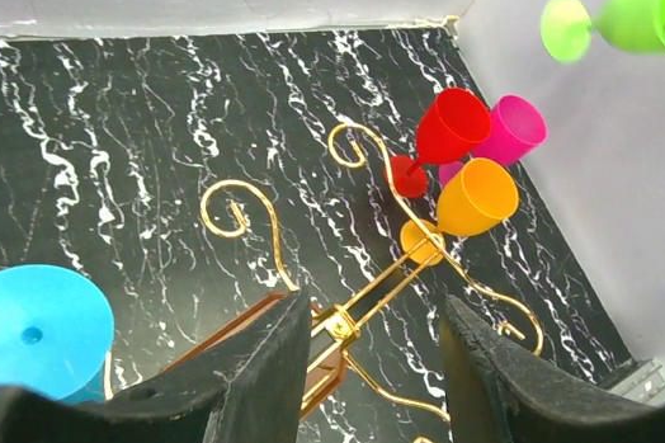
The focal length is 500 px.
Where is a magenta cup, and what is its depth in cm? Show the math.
Position in the image: (519, 125)
Edges: (492, 124), (536, 146)
Apparent span = √((536 − 492)² + (146 − 124)²) = 49 px
Real span ≈ 6.8 cm
Distance = focal length × real span / apparent span = 500 × 6.8 / 49 = 69.4 cm
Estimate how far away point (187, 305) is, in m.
0.555
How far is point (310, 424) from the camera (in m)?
0.560
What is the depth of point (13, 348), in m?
0.248
